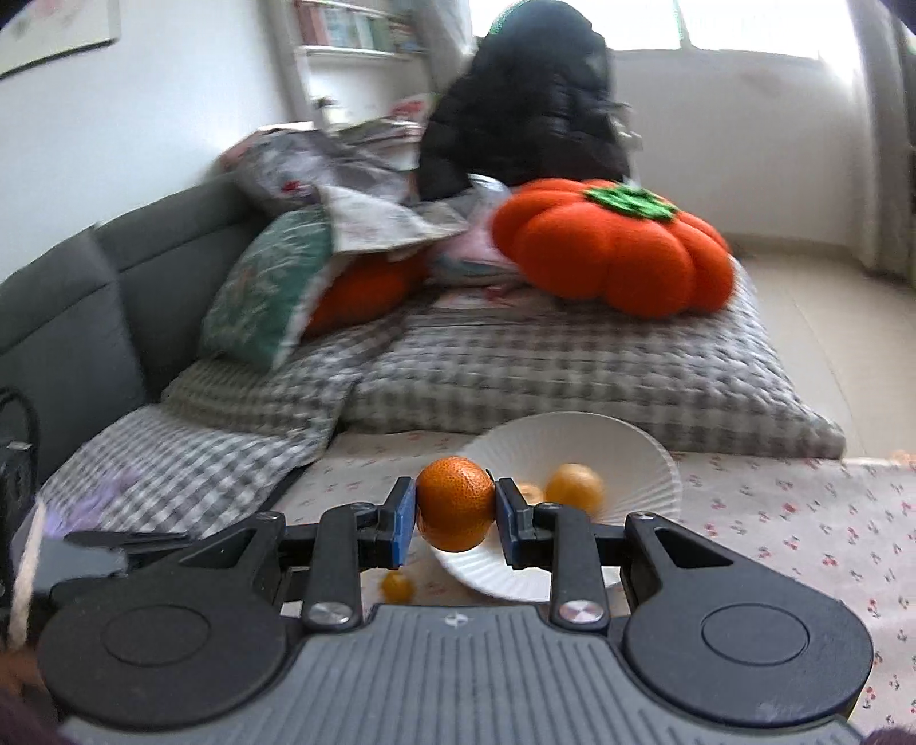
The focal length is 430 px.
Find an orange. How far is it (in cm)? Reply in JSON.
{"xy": [456, 497], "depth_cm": 13.4}
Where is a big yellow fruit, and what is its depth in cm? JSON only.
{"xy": [573, 485], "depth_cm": 33.3}
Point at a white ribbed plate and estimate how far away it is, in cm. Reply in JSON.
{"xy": [637, 469], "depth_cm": 34.4}
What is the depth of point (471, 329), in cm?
57.4
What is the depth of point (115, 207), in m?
0.823
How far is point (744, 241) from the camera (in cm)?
177.3
